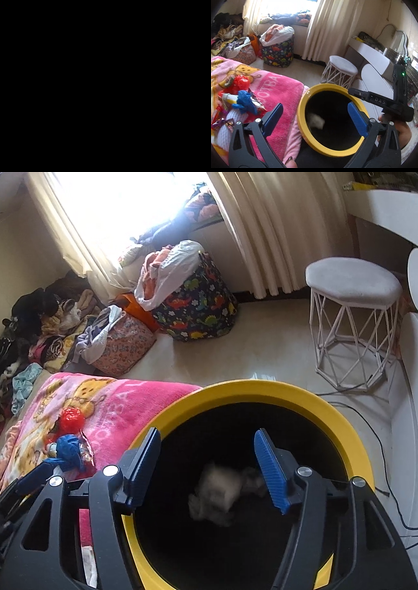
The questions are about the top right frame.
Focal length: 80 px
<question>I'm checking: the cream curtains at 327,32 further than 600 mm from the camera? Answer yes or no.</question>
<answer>Yes</answer>
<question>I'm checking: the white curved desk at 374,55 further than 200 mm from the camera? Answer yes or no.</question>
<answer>Yes</answer>
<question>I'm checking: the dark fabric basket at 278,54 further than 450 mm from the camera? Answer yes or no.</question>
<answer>Yes</answer>
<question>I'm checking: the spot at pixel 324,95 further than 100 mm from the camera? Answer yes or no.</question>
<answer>Yes</answer>
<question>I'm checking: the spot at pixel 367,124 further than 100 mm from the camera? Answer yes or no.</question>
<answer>No</answer>
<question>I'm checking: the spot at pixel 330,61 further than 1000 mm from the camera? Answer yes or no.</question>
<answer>No</answer>
